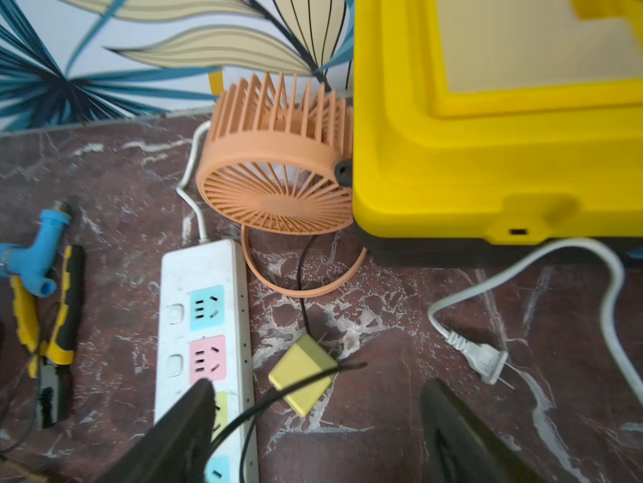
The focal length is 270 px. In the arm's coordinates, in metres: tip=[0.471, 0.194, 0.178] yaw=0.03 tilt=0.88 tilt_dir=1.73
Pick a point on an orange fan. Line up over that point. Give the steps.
Orange fan: at (276, 146)
Where the gripper would land: (346, 376)
Offset right in the image ≈ -0.028 m
Offset up in the image ≈ 0.119 m
Image right, in the arm's axes = (cos(yaw), sin(yaw)) = (cos(0.03), sin(0.03)) = (1.000, 0.030)
Image up, in the arm's axes = (-sin(yaw), cos(yaw)) = (-0.030, 1.000)
Move = offset right × image right + offset up × image up = -0.028 × (1.000, 0.030) + 0.119 × (-0.030, 1.000) = (-0.032, 0.118) m
Goal = tip + move = (0.471, 0.194) + (-0.032, 0.118) = (0.439, 0.312) m
Distance to move = √((-0.032)² + 0.118²) = 0.122 m
Lined up before moving (within 0.02 m)? 0.122 ≥ 0.02, so no
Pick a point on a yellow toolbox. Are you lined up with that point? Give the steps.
Yellow toolbox: at (533, 109)
Where the gripper would land: (346, 376)
Offset right in the image ≈ 0.083 m
Offset up in the image ≈ 0.090 m
Image right, in the arm's axes = (cos(yaw), sin(yaw)) = (cos(0.03), sin(0.03)) = (1.000, 0.030)
Image up, in the arm's axes = (-sin(yaw), cos(yaw)) = (-0.030, 1.000)
Move = offset right × image right + offset up × image up = 0.083 × (1.000, 0.030) + 0.090 × (-0.030, 1.000) = (0.080, 0.092) m
Goal = tip + move = (0.471, 0.194) + (0.080, 0.092) = (0.551, 0.286) m
Distance to move = √(0.080² + 0.092²) = 0.122 m
Lined up (within 0.02 m)? 0.122 ≥ 0.02, so no
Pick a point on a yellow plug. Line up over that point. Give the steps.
Yellow plug: at (306, 359)
Where the gripper would land: (346, 376)
Offset right in the image ≈ -0.033 m
Offset up in the image ≈ 0.013 m
Image right, in the arm's axes = (cos(yaw), sin(yaw)) = (cos(0.03), sin(0.03)) = (1.000, 0.030)
Image up, in the arm's axes = (-sin(yaw), cos(yaw)) = (-0.030, 1.000)
Move = offset right × image right + offset up × image up = -0.033 × (1.000, 0.030) + 0.013 × (-0.030, 1.000) = (-0.033, 0.012) m
Goal = tip + move = (0.471, 0.194) + (-0.033, 0.012) = (0.438, 0.206) m
Distance to move = √((-0.033)² + 0.012²) = 0.035 m
Lined up before moving (within 0.02 m)? 0.035 ≥ 0.02, so no
